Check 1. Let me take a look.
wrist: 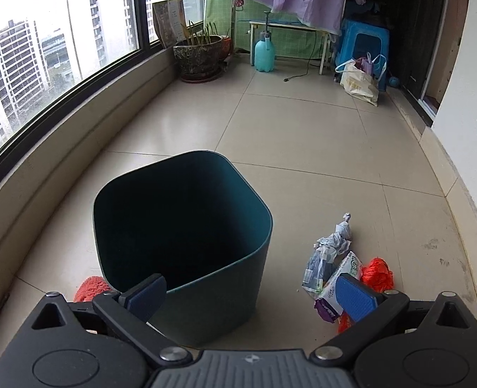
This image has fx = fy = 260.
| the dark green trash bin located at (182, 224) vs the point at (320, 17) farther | The point at (320, 17). |
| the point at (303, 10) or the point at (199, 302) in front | The point at (199, 302). |
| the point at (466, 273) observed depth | 55.7 centimetres. |
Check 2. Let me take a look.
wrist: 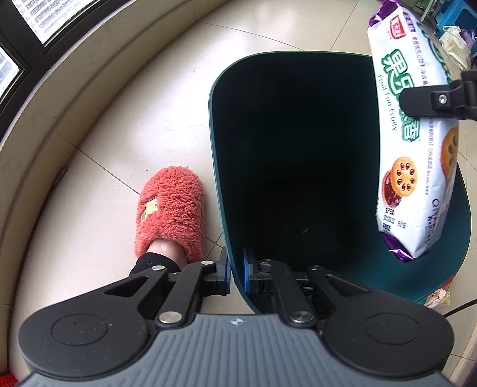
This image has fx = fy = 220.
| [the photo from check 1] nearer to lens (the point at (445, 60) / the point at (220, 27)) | The point at (445, 60). |
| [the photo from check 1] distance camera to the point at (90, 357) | 5.0 centimetres. |
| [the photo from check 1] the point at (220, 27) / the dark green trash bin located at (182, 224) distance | 175.4 centimetres. |
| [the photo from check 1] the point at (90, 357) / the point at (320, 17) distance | 175.3 centimetres. |
